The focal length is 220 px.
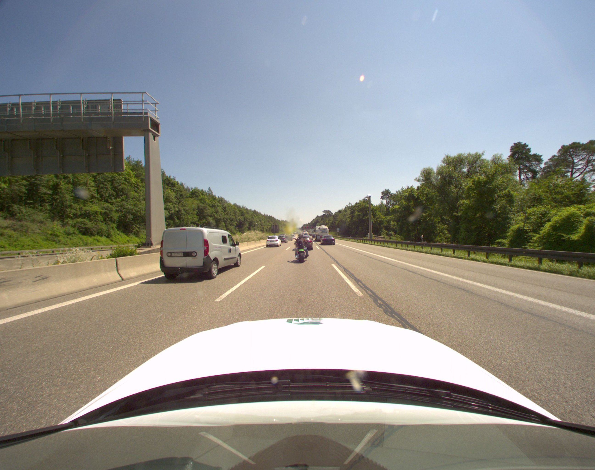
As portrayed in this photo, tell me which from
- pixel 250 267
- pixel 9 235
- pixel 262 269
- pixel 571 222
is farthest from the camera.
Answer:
pixel 9 235

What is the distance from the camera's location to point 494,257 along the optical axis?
12.8 m

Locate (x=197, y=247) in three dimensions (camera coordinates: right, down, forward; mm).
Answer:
(-3422, 437, 7308)

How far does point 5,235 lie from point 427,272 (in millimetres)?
42804

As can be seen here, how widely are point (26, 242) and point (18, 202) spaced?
953 centimetres

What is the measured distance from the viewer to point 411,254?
634 inches

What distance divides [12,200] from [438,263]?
4917 centimetres

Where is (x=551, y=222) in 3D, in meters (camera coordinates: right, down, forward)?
(17.78, -0.76, 15.82)

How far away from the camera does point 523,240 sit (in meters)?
18.4

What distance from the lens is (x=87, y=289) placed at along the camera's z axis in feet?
21.7

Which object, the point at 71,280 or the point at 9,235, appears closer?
the point at 71,280

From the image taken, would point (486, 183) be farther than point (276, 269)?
Yes

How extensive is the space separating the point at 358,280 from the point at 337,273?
1314 millimetres

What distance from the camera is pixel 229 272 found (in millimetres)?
9278

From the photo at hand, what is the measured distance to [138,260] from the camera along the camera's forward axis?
8.96m

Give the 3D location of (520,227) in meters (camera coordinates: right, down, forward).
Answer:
(18.34, -0.55, 18.65)

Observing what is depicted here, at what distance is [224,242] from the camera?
30.5ft

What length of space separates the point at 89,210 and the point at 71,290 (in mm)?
39840

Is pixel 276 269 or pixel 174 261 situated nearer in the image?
pixel 174 261

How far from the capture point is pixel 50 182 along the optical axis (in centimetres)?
3344

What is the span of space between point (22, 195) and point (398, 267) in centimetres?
4488

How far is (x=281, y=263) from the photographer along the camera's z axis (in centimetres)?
1236

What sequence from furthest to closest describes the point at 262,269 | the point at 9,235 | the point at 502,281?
the point at 9,235, the point at 262,269, the point at 502,281
